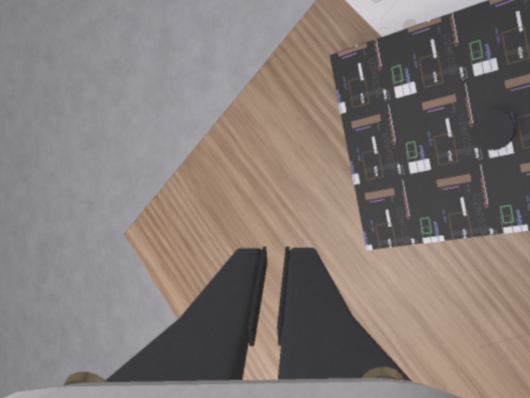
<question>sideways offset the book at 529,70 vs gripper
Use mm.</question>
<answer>right 157 millimetres</answer>
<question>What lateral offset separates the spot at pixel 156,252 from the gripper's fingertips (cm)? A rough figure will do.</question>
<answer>left 17 centimetres</answer>
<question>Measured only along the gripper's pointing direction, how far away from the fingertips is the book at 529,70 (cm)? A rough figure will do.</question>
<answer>24 centimetres</answer>
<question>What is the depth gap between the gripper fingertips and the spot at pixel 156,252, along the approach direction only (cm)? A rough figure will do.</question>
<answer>34 centimetres</answer>
